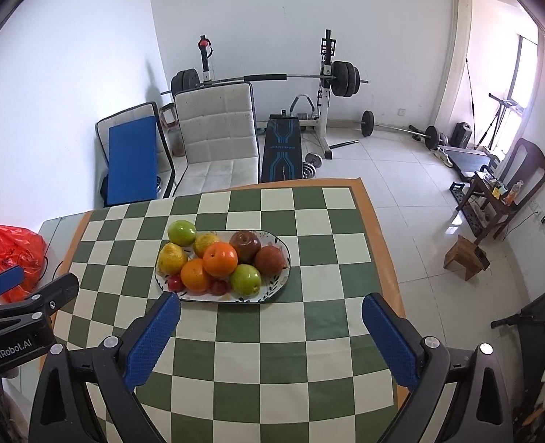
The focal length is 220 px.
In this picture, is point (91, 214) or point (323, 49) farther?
point (323, 49)

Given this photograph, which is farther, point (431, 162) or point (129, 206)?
point (431, 162)

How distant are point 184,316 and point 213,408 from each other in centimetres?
18.5

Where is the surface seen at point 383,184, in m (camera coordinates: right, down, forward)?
(0.901, -0.311, 1.653)

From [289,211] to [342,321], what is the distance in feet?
0.910

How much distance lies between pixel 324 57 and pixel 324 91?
0.321m

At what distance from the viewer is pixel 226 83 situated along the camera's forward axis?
0.923 metres

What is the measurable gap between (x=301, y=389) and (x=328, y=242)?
0.303 m

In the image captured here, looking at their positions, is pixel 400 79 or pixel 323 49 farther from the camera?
pixel 400 79

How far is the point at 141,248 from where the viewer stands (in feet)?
1.566

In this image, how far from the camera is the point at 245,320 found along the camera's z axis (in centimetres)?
37.5

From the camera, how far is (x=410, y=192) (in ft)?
5.248

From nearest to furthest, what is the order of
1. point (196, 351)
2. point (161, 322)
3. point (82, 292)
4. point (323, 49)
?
point (161, 322), point (196, 351), point (82, 292), point (323, 49)

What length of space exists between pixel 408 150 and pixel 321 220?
7.083 ft

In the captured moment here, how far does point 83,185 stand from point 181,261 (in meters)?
0.967

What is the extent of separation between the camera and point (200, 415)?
257mm

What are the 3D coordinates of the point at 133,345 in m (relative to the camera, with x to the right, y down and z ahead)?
(-0.053, 0.047, 0.064)

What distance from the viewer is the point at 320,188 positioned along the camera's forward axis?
57.8 centimetres

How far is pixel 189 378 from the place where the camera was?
302 millimetres

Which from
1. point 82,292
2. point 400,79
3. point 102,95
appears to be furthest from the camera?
point 400,79

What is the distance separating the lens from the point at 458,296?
1.015 meters

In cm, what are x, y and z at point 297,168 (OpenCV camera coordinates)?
(17.6, -37.9, 156.5)

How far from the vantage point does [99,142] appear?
952mm
